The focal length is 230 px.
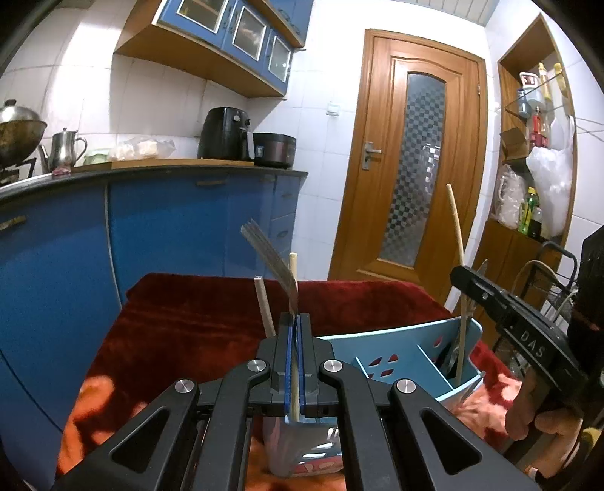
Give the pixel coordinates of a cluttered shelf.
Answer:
(536, 158)

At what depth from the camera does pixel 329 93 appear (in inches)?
48.10

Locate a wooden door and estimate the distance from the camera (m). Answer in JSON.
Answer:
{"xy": [415, 158], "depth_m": 1.193}

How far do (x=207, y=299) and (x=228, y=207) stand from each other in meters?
0.569

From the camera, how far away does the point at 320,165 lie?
1406 millimetres

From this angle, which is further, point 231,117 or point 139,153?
point 231,117

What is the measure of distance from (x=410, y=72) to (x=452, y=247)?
117.0 cm

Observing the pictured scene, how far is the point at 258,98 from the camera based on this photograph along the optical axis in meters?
1.370

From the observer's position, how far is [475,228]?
3.772 feet

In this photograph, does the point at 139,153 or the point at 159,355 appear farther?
the point at 139,153

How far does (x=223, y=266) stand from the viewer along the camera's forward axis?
2.966 feet

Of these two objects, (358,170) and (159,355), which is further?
(358,170)

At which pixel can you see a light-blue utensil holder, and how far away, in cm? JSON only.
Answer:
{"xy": [412, 336], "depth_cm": 16.2}

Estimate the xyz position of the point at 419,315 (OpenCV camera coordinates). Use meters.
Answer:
(0.221, 0.102, 0.369)

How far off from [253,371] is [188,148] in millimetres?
1348

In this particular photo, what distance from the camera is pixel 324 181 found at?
56.38 inches

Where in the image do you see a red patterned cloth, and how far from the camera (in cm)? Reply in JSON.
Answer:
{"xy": [196, 325], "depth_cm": 27.9}

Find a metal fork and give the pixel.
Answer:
(264,245)

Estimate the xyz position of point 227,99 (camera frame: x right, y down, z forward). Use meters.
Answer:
(-0.451, -1.025, 1.208)

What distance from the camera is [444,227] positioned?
124.1cm

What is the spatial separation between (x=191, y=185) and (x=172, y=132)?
0.637 meters

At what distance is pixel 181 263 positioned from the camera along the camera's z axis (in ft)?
2.195
